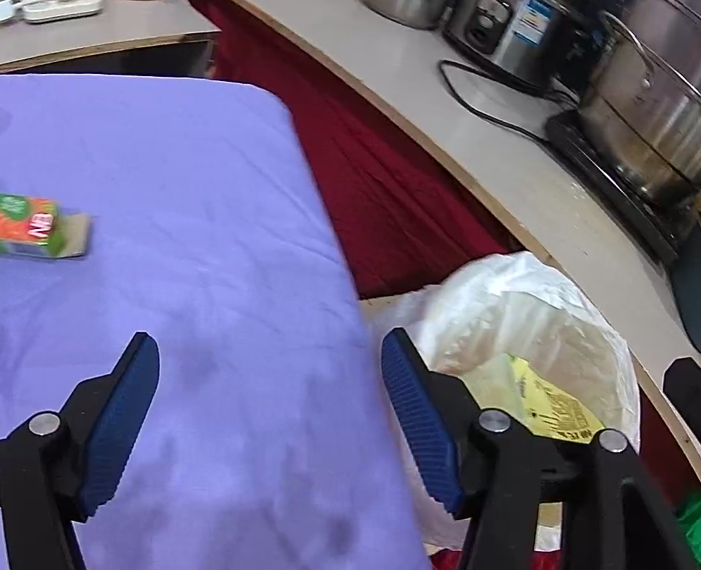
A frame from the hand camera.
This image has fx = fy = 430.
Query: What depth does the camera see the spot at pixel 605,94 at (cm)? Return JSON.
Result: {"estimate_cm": 48.9}
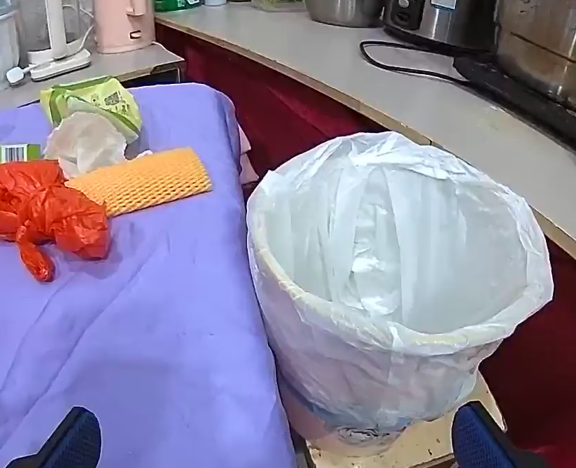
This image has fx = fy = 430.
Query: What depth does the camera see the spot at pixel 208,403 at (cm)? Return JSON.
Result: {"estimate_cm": 25.1}
